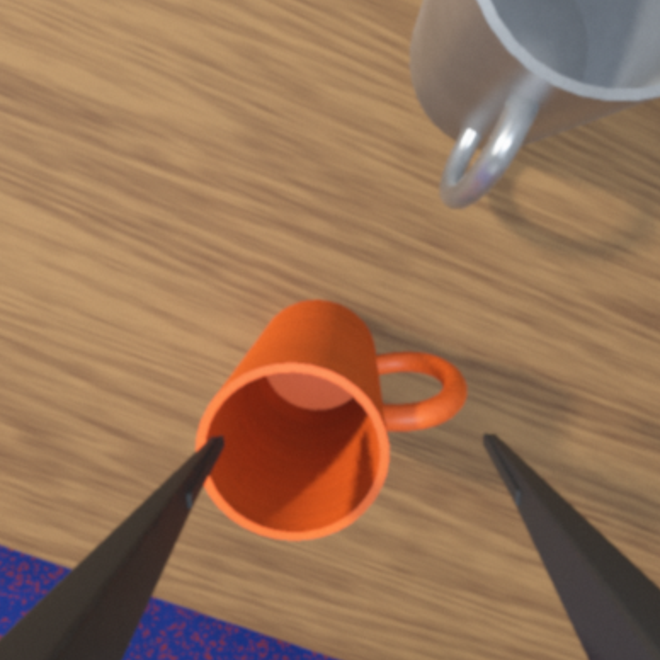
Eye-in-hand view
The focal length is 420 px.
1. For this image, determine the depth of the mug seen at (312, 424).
About 23.2cm
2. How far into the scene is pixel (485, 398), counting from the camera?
About 24.3cm
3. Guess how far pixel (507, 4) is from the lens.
About 17.8cm
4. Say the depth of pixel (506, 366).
About 23.7cm
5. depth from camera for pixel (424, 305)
About 22.9cm
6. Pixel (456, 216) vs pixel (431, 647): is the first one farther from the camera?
No
